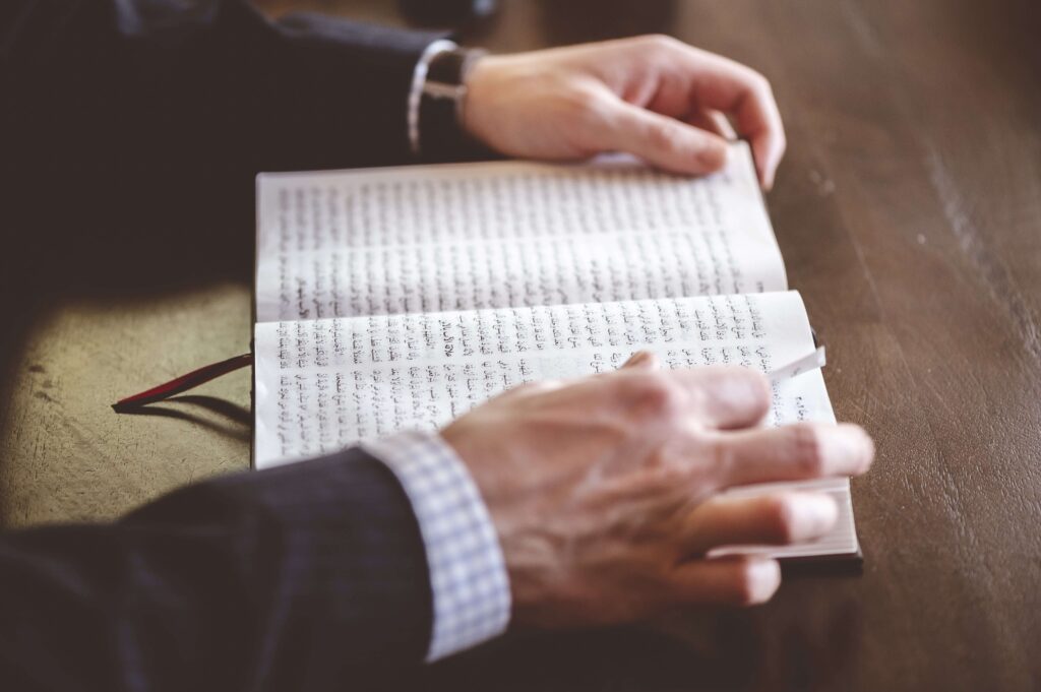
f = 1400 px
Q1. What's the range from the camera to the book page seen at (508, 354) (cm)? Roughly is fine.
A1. 61 cm

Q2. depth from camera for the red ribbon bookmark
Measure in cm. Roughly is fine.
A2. 63 cm

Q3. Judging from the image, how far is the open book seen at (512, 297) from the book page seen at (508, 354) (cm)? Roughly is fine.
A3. 5 cm

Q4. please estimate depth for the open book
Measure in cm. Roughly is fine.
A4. 65 cm

